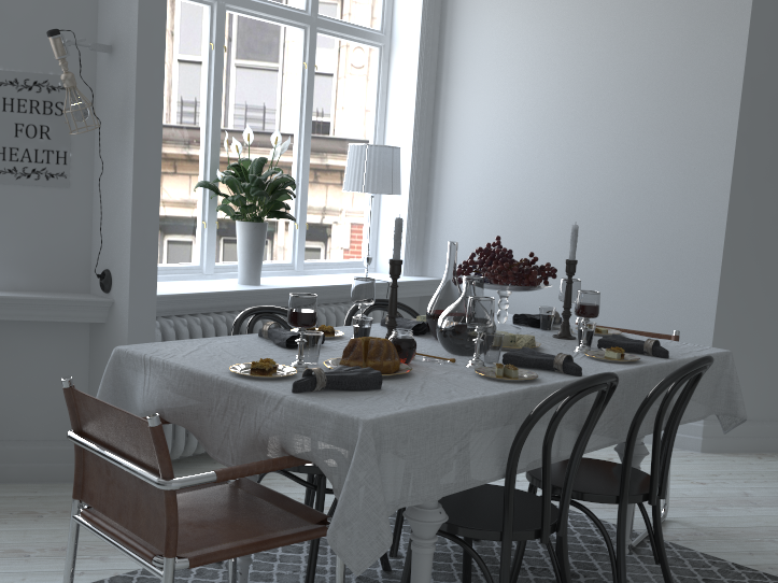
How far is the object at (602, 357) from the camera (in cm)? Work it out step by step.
Endpoints: (583, 353), (640, 360)
Actual size ≈ 19.3 cm
Apparent size = √((640 − 583)² + (360 − 353)²) = 57 px
Focal length ≈ 950 px
Distance from the camera = focal length × actual size / apparent size = 950 × 19.3 / 57 = 321.7 cm
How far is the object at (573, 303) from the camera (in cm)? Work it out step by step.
Endpoints: (579, 278), (562, 325)
Actual size ≈ 19.9 cm
Apparent size = √((579 − 562)² + (325 − 278)²) = 50 px
Distance from the camera = focal length × actual size / apparent size = 950 × 19.9 / 50 = 378.1 cm
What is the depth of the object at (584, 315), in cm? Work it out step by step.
Endpoints: (587, 289), (583, 351)
Actual size ≈ 21.6 cm
Apparent size = √((587 − 583)² + (351 − 289)²) = 62 px
Distance from the camera = focal length × actual size / apparent size = 950 × 21.6 / 62 = 331.0 cm
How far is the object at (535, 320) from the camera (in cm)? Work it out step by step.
Endpoints: (512, 322), (561, 320)
Actual size ≈ 20.5 cm
Apparent size = √((561 − 512)² + (322 − 320)²) = 49 px
Distance from the camera = focal length × actual size / apparent size = 950 × 20.5 / 49 = 397.4 cm
